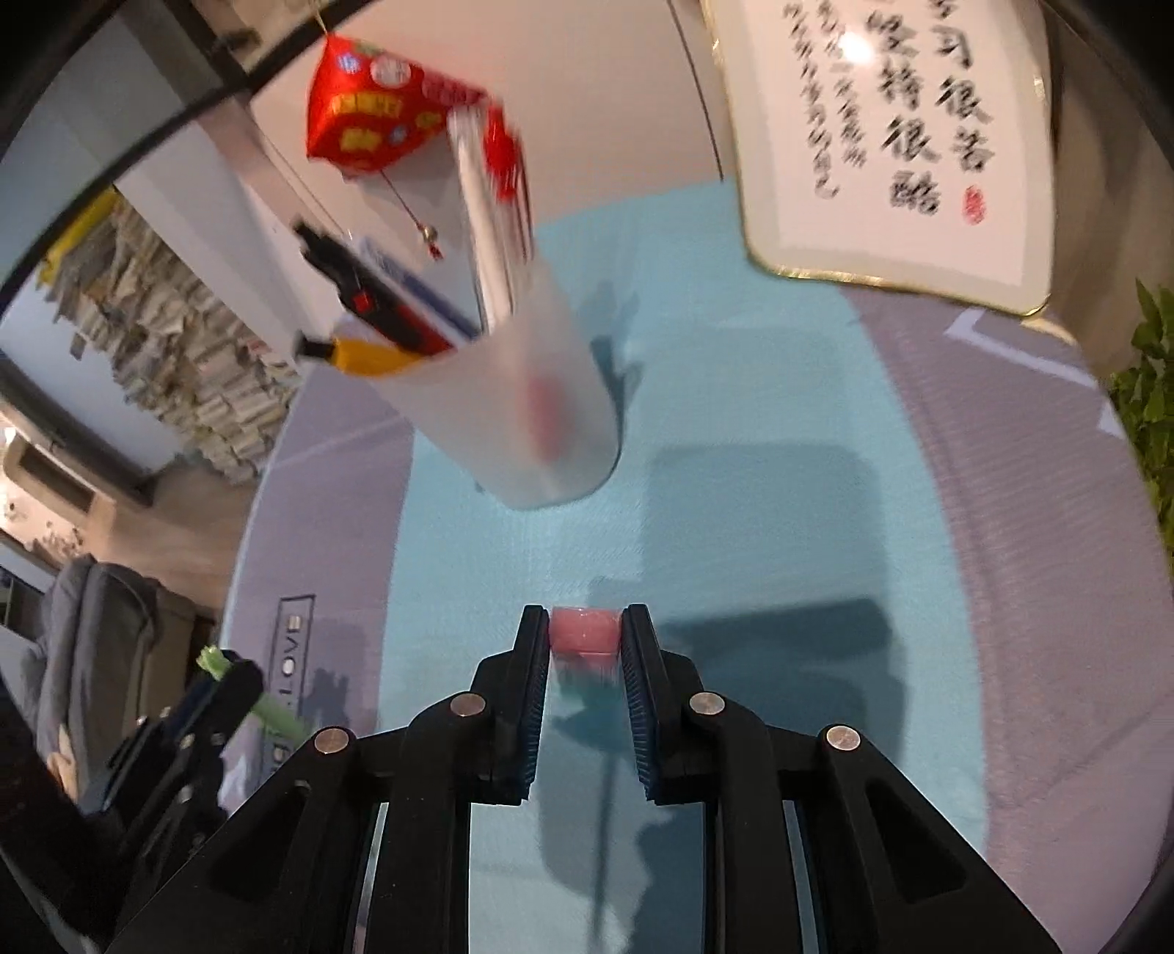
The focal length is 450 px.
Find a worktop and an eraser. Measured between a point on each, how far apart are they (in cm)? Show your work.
Worktop: pixel (771, 514), depth ≈ 16.2 cm
Eraser: pixel (585, 641), depth ≈ 11.9 cm
Gap in the image plane ≈ 7.8 cm
Depth gap = 16.2 - 11.9 = 4.3 cm
Distance = √(gap in the image plane² + depth gap²) = √(7.8² + 4.3²) = 8.9 cm
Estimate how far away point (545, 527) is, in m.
0.195
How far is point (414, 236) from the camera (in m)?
0.532
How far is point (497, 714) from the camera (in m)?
0.078
